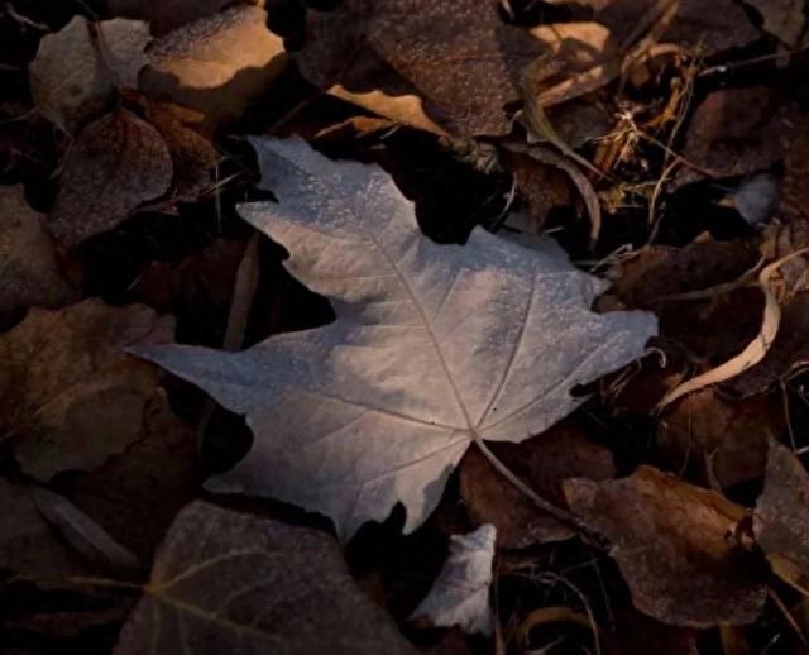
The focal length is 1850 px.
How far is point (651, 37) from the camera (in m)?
0.466
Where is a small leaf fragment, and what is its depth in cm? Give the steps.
Position in the image: (463, 584)
Endpoints: (449, 626), (484, 525)
Size in pixels = √((484 - 449)² + (626 - 525)²) = 107 px
Real size ≈ 2.3 cm
Distance from the camera = focal length × real size / size in pixels = 1850 × 2.3 / 107 = 39.8 cm
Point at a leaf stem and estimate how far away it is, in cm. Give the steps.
Position in the image: (540, 500)
Endpoints: (473, 438), (606, 549)
Size in pixels = √((606 - 473)² + (549 - 438)²) = 173 px
Real size ≈ 3.9 cm
Distance from the camera = focal length × real size / size in pixels = 1850 × 3.9 / 173 = 41.7 cm
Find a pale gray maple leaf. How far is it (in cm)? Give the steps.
Position in the image: (398, 347)
Endpoints: (140, 354), (652, 316)
Size in pixels = √((652 - 140)² + (354 - 316)²) = 513 px
Real size ≈ 11.5 cm
Distance from the camera = focal length × real size / size in pixels = 1850 × 11.5 / 513 = 41.5 cm
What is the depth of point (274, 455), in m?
0.404
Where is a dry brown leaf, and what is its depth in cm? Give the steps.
Position in the image: (673, 548)
Endpoints: (574, 479), (756, 616)
Size in pixels = √((756 - 574)² + (616 - 479)²) = 228 px
Real size ≈ 5.1 cm
Distance from the camera = focal length × real size / size in pixels = 1850 × 5.1 / 228 = 41.4 cm
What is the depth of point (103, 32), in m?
0.443
